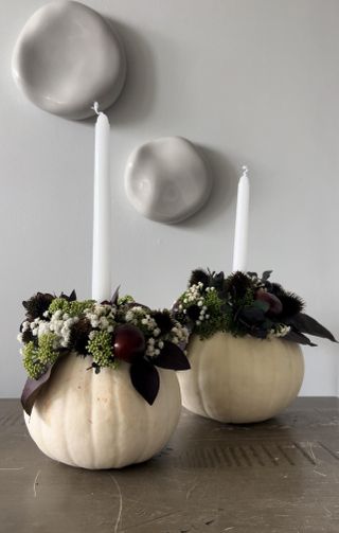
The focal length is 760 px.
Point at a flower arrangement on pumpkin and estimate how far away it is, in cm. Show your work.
Pixel: (99, 339)
Opposite edges: (18, 335), (185, 343)
Size in the image = √((185 − 18)² + (343 − 335)²) = 167 px
True size ≈ 18.1 cm
Depth = focal length × true size / size in the image = 760 × 18.1 / 167 = 82.4 cm
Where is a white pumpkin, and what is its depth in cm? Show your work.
Pixel: (102, 415)
Opposite edges: (24, 415), (178, 416)
Size in the image = √((178 − 24)² + (416 − 415)²) = 154 px
True size ≈ 16.4 cm
Depth = focal length × true size / size in the image = 760 × 16.4 / 154 = 80.9 cm
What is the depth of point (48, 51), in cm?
114.2
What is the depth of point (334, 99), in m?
1.244
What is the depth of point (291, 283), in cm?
123.6
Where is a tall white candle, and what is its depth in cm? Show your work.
Pixel: (101, 212)
Opposite edges: (96, 102), (101, 301)
Size in the image = √((101 − 96)² + (301 − 102)²) = 199 px
True size ≈ 22.7 cm
Depth = focal length × true size / size in the image = 760 × 22.7 / 199 = 86.7 cm
